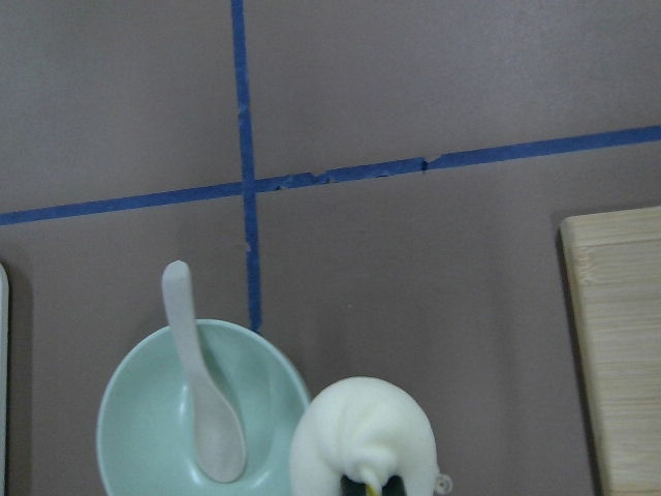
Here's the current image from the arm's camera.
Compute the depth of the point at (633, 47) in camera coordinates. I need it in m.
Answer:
0.308m
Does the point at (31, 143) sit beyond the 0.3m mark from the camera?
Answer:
yes
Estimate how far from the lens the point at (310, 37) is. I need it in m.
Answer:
0.356m
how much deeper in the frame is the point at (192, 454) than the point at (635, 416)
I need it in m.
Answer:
0.055m
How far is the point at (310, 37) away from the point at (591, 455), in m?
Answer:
0.334m
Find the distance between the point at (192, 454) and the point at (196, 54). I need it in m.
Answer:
0.296m
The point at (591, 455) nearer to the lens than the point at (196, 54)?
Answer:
yes
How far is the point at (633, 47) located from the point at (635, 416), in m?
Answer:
0.230m
